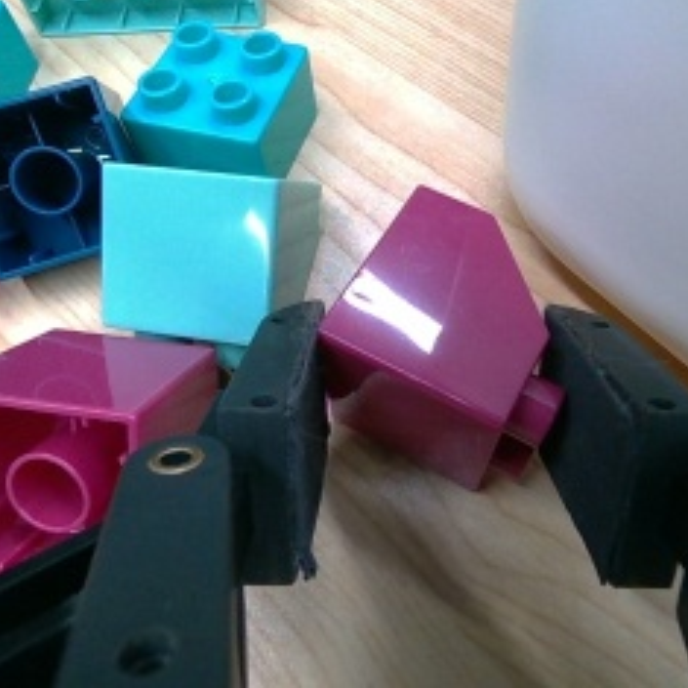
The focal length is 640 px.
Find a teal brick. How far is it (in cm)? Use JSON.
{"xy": [218, 115], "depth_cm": 12.8}
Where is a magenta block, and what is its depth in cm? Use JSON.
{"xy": [19, 431], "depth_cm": 10.1}
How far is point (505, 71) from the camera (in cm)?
16.3
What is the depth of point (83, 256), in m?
0.127
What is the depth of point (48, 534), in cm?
10.4
